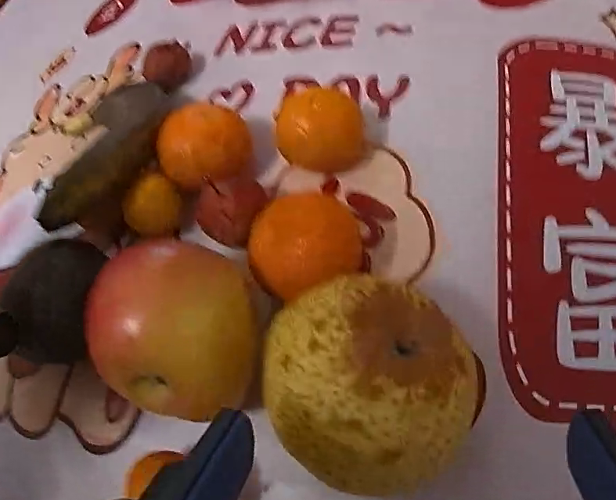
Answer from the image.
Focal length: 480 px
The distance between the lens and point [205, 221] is 20.9 cm.
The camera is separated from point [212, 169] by 21.4 cm.
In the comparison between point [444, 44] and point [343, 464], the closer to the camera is point [343, 464].
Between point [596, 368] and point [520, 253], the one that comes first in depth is point [596, 368].
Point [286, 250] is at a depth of 17.4 cm.
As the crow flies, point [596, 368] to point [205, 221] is 17.5 cm.
